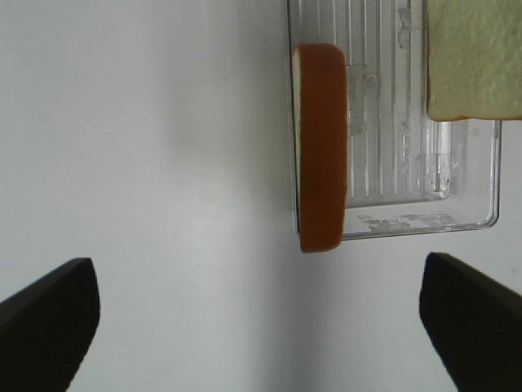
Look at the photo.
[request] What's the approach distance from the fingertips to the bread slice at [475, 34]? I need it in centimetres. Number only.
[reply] 13.2
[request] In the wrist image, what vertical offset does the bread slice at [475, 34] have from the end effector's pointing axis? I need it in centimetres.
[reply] up by 6.7
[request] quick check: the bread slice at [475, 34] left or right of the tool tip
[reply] right
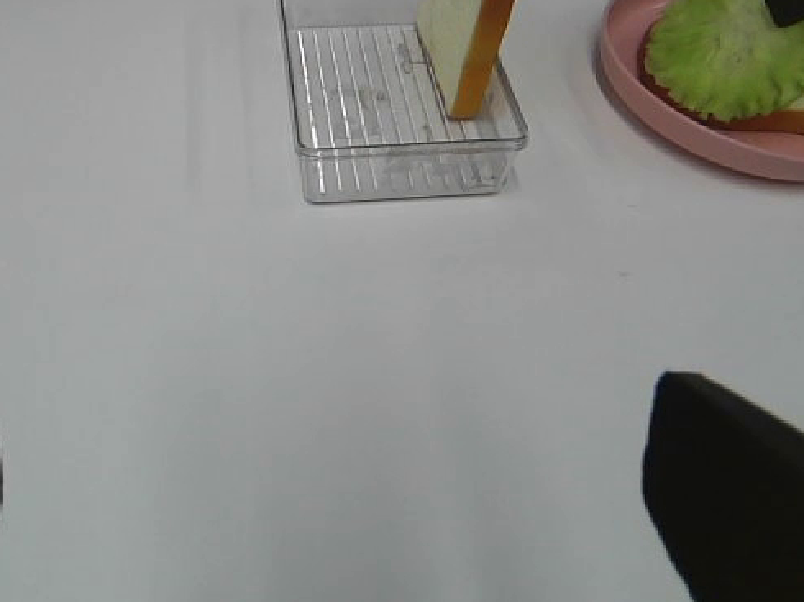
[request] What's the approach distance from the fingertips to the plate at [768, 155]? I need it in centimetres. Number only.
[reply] 35.7
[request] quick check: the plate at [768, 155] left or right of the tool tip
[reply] right
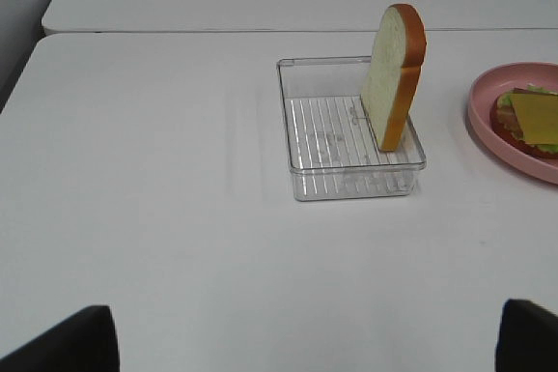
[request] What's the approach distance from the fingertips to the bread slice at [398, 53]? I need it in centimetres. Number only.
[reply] 38.6
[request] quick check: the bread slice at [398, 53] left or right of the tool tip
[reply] right
